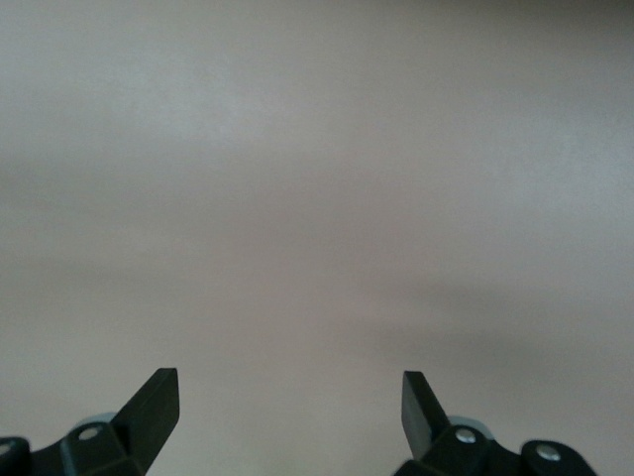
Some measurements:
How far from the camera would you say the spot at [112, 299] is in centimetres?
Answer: About 59.9 cm.
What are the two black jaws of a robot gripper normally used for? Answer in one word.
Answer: Grasping
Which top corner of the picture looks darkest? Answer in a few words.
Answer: The top right corner
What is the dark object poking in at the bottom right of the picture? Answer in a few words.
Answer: A black gripper finger
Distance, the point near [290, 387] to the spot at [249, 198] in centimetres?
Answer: About 30.4 cm.
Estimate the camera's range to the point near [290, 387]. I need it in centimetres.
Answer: About 61.0 cm.
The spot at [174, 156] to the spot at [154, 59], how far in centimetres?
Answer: About 13.6 cm.
